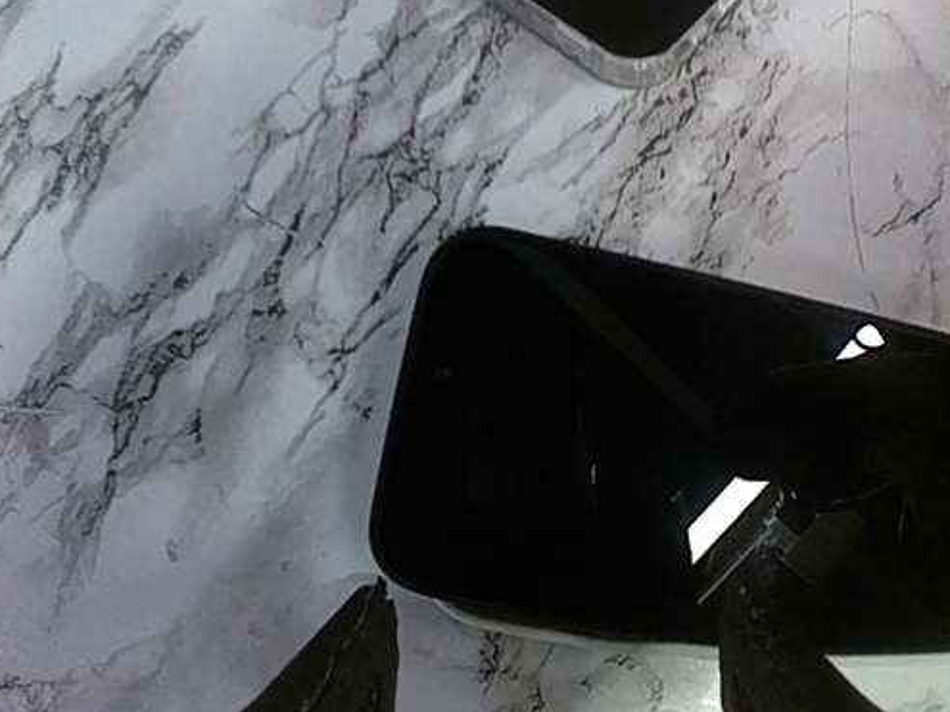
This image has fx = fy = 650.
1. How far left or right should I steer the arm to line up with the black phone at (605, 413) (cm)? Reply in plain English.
Best guess: 0.9 cm to the right.
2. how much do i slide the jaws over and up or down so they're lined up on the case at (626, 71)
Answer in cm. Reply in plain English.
1.6 cm to the right and 7.1 cm up to line up with the case at (626, 71).
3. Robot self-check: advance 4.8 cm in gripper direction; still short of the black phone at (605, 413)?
No
